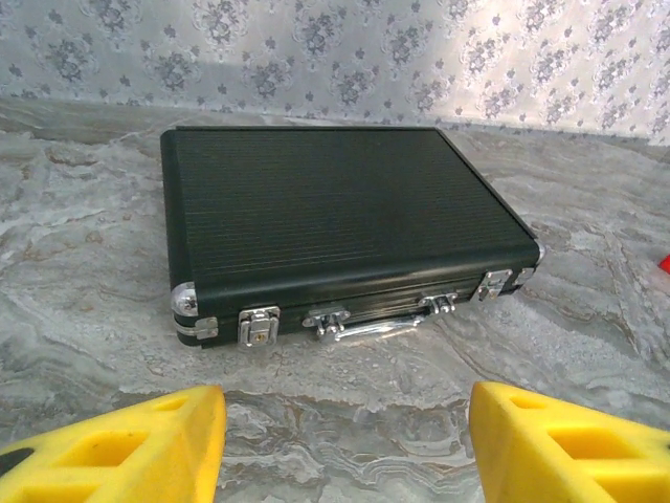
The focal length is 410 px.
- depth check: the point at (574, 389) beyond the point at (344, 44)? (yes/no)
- no
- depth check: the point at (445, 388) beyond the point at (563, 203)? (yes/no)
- no
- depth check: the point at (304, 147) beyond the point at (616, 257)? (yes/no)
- no
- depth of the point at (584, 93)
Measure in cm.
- 64.5 centimeters
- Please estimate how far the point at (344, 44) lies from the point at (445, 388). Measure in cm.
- 43.1 centimeters
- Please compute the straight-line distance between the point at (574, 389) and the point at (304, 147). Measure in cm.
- 31.3 centimeters
